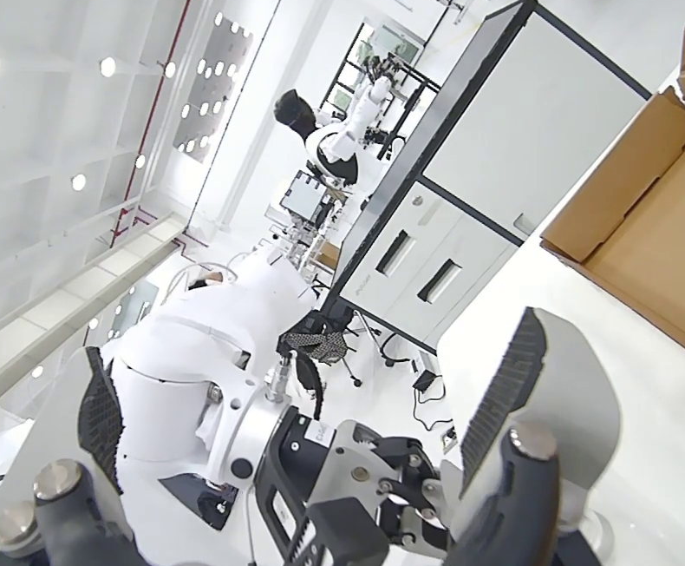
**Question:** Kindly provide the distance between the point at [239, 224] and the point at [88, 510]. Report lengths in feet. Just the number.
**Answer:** 21.7

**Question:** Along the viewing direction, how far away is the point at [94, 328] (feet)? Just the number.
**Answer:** 19.8

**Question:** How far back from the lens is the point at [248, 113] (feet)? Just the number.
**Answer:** 20.1

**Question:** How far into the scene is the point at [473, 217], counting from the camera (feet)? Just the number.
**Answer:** 3.2

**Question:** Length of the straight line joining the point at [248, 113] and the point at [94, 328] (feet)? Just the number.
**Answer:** 12.9

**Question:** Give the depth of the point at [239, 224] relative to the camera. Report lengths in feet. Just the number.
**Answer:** 21.1

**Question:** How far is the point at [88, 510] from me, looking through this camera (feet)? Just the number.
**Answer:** 0.2

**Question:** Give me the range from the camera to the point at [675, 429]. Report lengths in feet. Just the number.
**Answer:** 1.1

